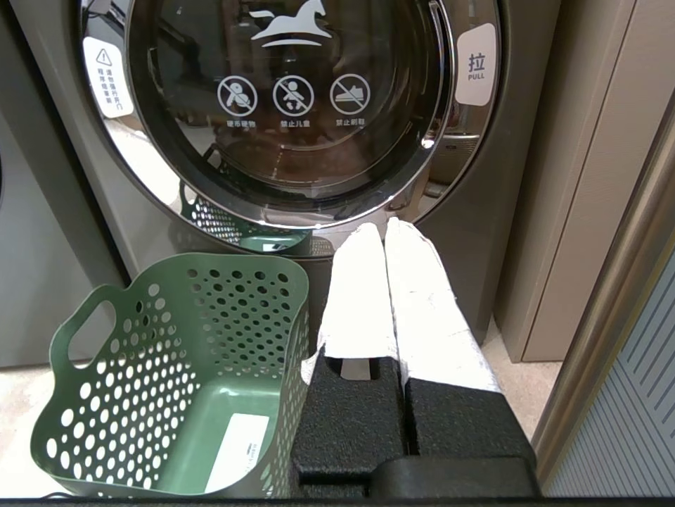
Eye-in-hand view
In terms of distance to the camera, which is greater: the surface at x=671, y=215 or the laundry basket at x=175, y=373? the laundry basket at x=175, y=373
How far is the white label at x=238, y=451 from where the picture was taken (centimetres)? 80.8 centimetres
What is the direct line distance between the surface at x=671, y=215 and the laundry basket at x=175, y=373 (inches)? 29.9 inches
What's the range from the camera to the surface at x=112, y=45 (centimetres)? 56.2 centimetres
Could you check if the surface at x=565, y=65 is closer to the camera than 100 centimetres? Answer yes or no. yes
